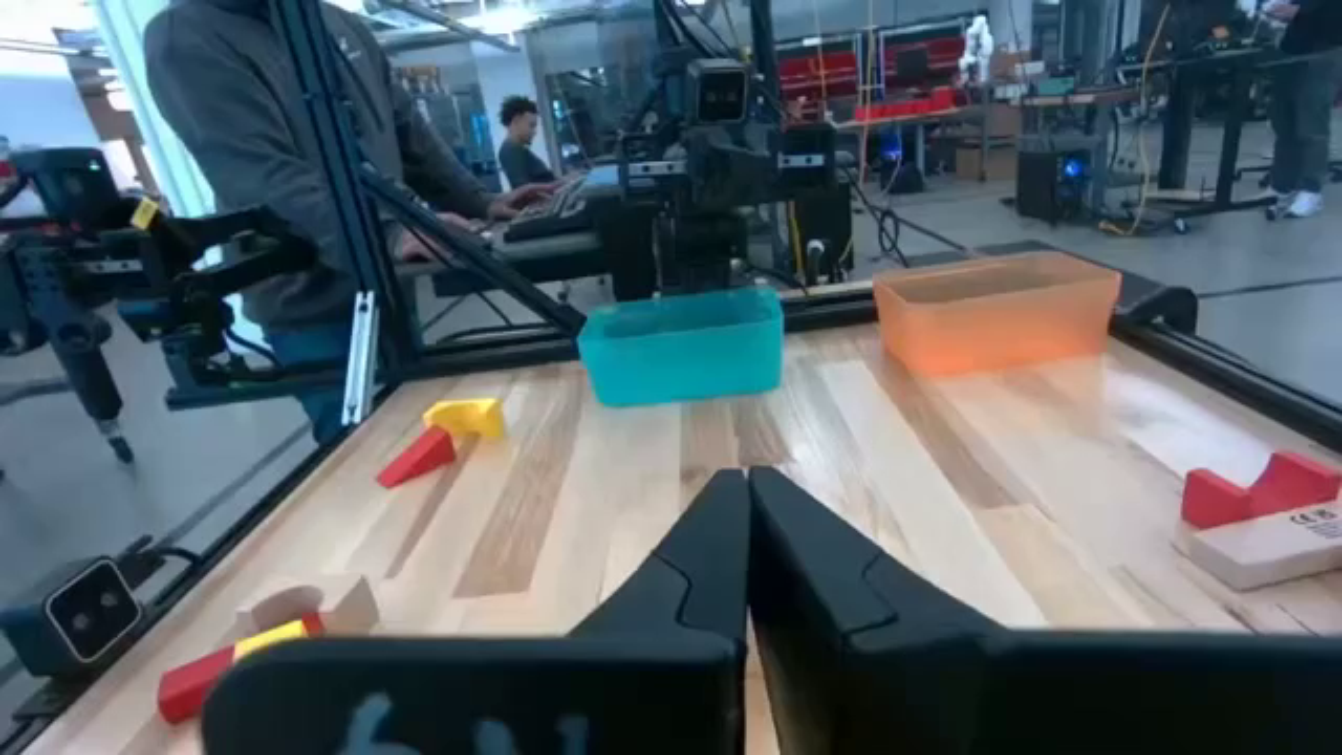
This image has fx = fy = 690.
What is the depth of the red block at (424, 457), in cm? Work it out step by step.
Real span ≈ 6.0 cm
Endpoints: (392, 487), (450, 435)
Apparent span = √((450 − 392)² + (487 − 435)²) = 78 px
Depth = focal length × real span / apparent span = 690 × 6.0 / 78 = 53.1 cm
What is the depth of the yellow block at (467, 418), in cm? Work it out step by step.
Real span ≈ 6.8 cm
Endpoints: (424, 418), (502, 418)
Apparent span = 502 − 424 = 78 px
Depth = focal length × real span / apparent span = 690 × 6.8 / 78 = 60.2 cm
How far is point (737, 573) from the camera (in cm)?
7.1
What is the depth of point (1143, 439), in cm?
45.4
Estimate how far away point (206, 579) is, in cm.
44.7
